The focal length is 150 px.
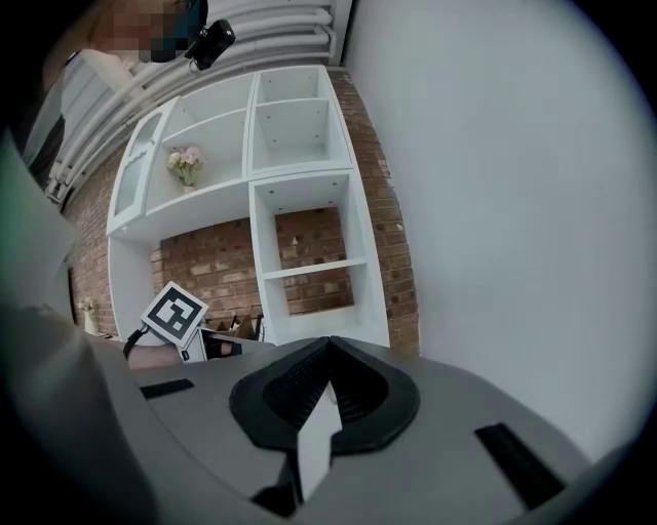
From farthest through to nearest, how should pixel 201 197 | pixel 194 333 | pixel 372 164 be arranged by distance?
pixel 372 164, pixel 201 197, pixel 194 333

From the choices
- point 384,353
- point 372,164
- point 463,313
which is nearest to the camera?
point 384,353

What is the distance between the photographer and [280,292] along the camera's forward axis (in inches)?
19.81

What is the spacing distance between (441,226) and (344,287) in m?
0.466

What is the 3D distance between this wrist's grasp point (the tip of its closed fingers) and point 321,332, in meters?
0.489

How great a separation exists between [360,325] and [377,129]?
1.034 m

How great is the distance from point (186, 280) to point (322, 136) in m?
0.949

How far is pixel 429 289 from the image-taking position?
61.3cm

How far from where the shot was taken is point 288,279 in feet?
2.164

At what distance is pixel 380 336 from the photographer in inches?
14.61

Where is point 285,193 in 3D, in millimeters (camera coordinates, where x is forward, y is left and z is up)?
(439, 134, 205)

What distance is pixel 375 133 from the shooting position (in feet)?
2.469

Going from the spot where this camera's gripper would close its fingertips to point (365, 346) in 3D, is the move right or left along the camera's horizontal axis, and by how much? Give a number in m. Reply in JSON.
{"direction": "right", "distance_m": 0.030}

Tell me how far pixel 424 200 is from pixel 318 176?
44.7 centimetres

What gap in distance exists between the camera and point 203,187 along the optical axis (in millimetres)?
548

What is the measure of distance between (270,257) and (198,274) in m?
0.493

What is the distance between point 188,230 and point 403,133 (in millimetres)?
1057

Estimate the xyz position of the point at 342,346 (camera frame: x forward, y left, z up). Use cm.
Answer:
(9.0, -0.8, -5.4)

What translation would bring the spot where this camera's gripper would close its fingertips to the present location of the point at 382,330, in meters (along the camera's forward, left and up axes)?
(0.265, -0.143, -0.129)

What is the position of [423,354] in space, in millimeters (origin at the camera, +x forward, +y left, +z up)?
(675, -494, -497)

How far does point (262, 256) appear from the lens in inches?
14.62

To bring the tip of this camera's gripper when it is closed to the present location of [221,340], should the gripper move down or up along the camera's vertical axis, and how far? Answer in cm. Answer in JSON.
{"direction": "down", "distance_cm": 5.4}

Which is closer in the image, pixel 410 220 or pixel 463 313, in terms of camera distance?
pixel 463 313

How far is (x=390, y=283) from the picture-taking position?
2.300 ft

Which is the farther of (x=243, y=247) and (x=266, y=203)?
(x=243, y=247)

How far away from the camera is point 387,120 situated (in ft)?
1.996

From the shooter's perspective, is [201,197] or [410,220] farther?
[410,220]
